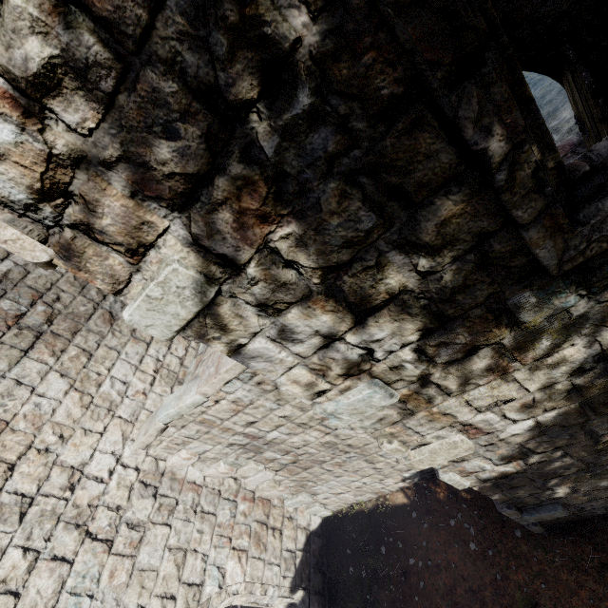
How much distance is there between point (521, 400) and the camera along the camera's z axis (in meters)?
2.59

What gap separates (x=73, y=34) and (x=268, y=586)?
29.5ft

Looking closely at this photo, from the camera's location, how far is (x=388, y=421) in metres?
2.81

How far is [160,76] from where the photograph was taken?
1.15 metres

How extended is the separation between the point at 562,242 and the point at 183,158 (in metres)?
1.93

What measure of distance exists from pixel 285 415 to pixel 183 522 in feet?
11.2

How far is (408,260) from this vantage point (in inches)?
66.4

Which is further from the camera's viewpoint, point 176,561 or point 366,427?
point 176,561

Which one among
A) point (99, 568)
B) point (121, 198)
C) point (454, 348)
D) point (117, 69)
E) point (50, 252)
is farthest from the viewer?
point (99, 568)

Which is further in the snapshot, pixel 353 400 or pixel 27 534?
pixel 27 534

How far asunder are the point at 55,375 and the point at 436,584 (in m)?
8.43

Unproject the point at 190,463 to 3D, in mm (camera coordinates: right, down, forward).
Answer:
(-2311, 3239, 6188)

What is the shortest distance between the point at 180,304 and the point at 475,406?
8.32 feet

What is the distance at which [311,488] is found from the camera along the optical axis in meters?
7.39

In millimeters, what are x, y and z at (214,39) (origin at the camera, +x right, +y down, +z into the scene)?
(-321, -945, 1086)

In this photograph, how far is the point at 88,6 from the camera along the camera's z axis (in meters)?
1.03

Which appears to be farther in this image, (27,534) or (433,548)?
(433,548)

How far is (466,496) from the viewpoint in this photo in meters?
6.23

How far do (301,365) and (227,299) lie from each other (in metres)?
0.78

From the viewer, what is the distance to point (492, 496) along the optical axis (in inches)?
161

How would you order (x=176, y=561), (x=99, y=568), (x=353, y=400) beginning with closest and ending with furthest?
1. (x=353, y=400)
2. (x=99, y=568)
3. (x=176, y=561)

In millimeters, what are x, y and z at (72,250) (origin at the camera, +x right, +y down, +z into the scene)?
(-1250, -290, 1643)

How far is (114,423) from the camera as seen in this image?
622 centimetres
